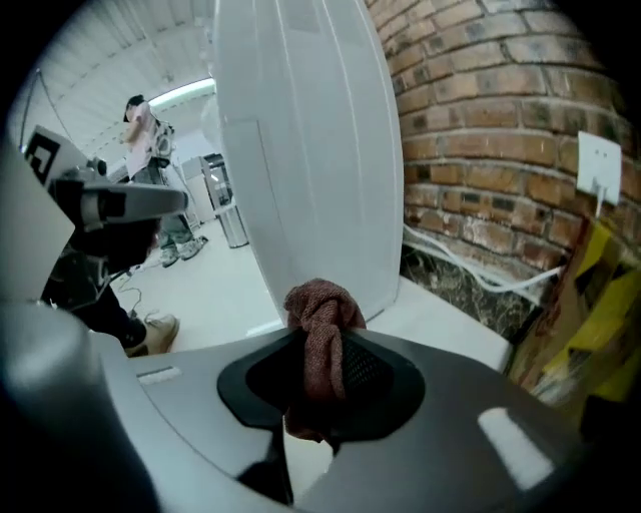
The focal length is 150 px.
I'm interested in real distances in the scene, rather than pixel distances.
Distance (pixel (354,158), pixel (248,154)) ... 13.6 centimetres
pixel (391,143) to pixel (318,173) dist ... 14.9 centimetres
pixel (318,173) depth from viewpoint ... 17.3 centimetres
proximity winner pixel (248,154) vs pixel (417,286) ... pixel (248,154)
